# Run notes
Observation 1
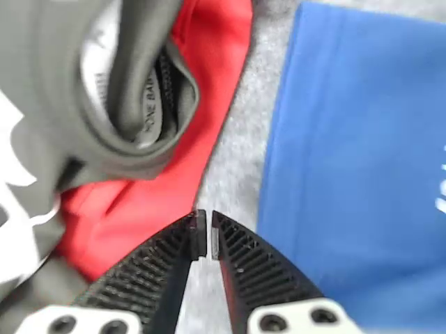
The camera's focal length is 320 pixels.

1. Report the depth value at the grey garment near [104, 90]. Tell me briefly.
I'd say 10.0 centimeters.
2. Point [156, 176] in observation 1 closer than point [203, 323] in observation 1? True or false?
True
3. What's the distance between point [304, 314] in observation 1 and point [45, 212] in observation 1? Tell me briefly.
It comes to 11.5 centimeters.
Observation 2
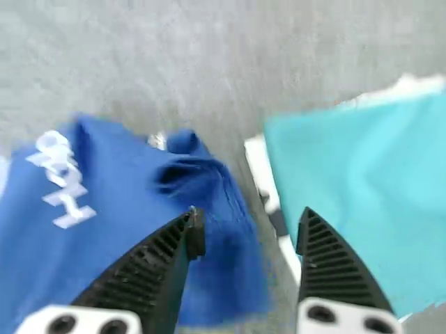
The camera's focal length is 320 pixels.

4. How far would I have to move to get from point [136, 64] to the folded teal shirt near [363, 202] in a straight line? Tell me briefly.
The distance is about 17.8 centimeters.
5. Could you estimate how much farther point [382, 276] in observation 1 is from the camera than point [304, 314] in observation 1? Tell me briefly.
About 7.8 centimeters further away.
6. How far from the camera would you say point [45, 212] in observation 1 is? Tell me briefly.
That's 13.8 centimeters.
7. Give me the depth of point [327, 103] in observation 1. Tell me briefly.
14.3 centimeters.
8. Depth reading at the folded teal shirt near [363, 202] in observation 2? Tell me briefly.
It's about 20.9 centimeters away.
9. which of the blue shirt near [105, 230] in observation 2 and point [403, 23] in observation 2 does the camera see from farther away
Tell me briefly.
Point [403, 23] in observation 2 is farther.
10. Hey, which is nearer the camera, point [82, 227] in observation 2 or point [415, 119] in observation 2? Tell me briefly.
Should be point [82, 227] in observation 2.
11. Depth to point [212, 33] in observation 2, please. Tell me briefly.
Point [212, 33] in observation 2 sits about 23.7 centimeters away.
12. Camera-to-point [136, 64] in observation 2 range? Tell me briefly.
Roughly 22.1 centimeters.
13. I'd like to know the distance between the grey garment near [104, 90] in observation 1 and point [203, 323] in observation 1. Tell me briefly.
Around 12.2 centimeters.
